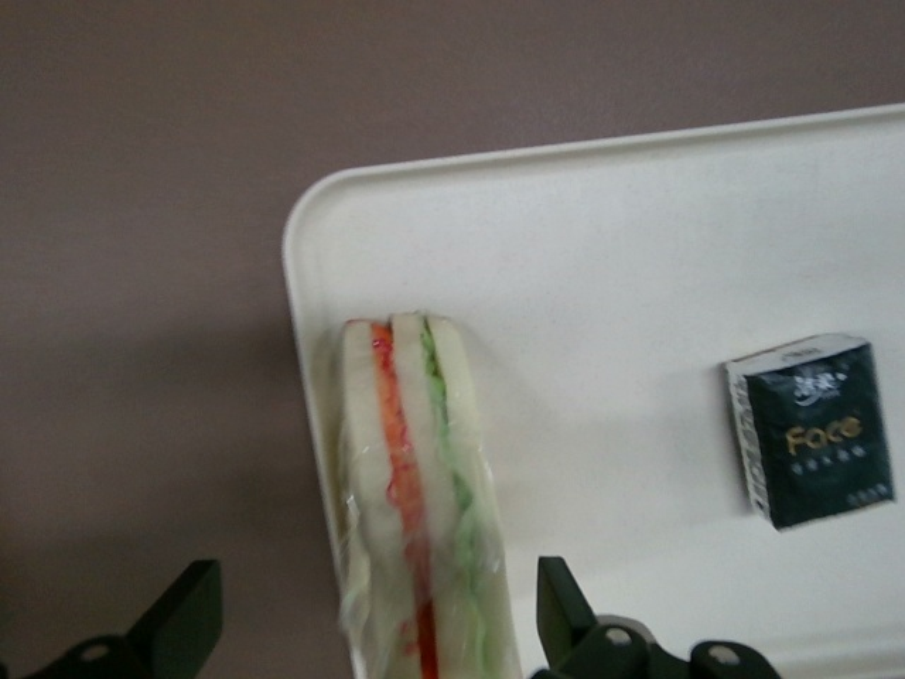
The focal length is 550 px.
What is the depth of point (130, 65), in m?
0.227
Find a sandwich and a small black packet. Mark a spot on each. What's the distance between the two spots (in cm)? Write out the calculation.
Sandwich: at (426, 593), depth ~ 17.3 cm
Small black packet: at (806, 396), depth ~ 22.6 cm
Gap across the image ~ 16.5 cm
Depth gap = 22.6 - 17.3 = 5.3 cm
Straight-line distance = sqrt(gap across the image**2 + depth gap**2) = sqrt(16.5**2 + 5.3**2) = 17.3 cm
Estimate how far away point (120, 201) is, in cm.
23.4
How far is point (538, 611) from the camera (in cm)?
14.5
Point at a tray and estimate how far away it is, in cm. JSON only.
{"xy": [601, 269], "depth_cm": 24.3}
